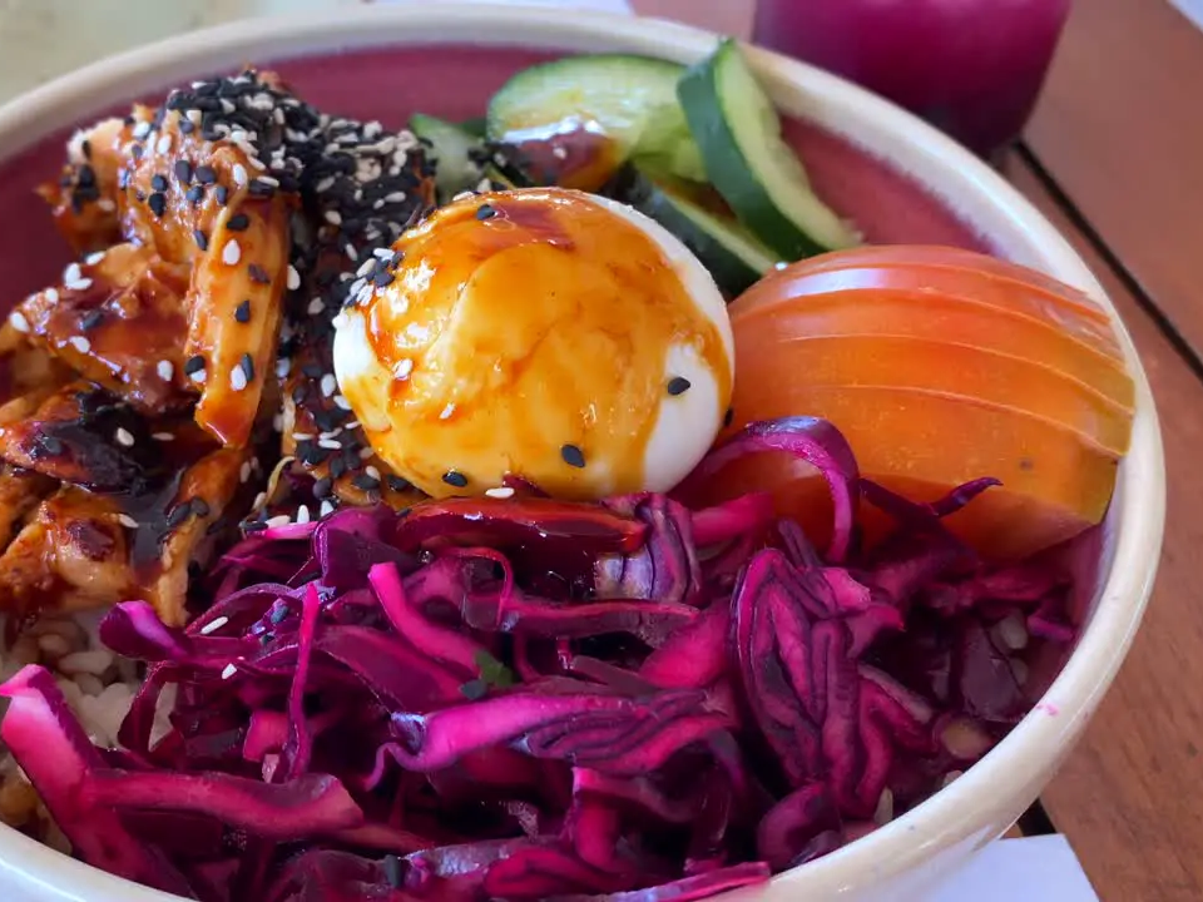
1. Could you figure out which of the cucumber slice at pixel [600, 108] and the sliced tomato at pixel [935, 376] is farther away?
Looks like the cucumber slice.
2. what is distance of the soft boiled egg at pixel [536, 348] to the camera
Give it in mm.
Maybe 214 millimeters.
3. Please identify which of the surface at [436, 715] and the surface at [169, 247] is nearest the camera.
The surface at [436, 715], by the look of it.
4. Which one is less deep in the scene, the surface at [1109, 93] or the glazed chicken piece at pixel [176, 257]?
The glazed chicken piece at pixel [176, 257] is closest.
